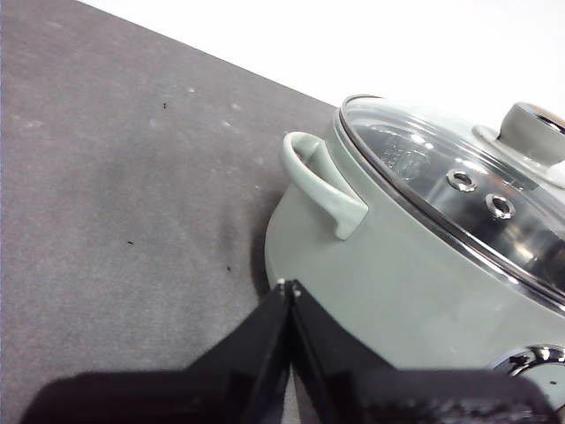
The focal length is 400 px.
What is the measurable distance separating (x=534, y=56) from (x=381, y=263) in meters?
0.798

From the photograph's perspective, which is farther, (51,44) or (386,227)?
(51,44)

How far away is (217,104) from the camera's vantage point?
0.555m

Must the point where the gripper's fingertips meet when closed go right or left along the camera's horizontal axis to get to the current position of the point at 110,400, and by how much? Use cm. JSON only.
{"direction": "left", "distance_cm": 2.3}

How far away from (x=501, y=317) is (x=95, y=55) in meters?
0.524

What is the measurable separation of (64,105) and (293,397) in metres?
0.336

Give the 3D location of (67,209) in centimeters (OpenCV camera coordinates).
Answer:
(-15.9, -0.2, 28.8)

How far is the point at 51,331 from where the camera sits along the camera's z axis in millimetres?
219

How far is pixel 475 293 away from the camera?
0.197m

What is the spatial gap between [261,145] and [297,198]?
0.851 feet

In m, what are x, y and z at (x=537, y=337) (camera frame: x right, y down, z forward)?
(0.119, 0.060, 0.193)

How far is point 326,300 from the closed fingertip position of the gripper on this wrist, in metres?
0.117

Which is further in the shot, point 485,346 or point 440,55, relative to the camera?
point 440,55

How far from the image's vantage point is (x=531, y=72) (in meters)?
0.818

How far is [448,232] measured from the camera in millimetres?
196

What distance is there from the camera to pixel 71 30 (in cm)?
53.0

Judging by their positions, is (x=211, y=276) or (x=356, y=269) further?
(x=211, y=276)

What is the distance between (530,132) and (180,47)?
58.3 centimetres

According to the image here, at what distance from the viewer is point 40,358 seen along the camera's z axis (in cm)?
20.6

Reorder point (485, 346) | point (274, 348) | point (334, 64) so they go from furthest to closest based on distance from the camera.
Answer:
1. point (334, 64)
2. point (485, 346)
3. point (274, 348)

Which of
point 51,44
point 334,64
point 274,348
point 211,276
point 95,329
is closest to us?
point 274,348

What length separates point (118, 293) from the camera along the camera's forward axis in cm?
25.6

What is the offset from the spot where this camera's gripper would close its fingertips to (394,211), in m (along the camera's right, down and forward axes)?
(0.055, -0.027, 0.076)

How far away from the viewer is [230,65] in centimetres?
71.4

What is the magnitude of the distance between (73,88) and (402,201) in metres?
0.373

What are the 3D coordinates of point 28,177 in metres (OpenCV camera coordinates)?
(-0.191, -0.025, 0.295)

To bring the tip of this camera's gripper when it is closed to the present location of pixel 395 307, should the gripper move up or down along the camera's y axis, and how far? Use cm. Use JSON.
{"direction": "down", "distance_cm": 2.5}
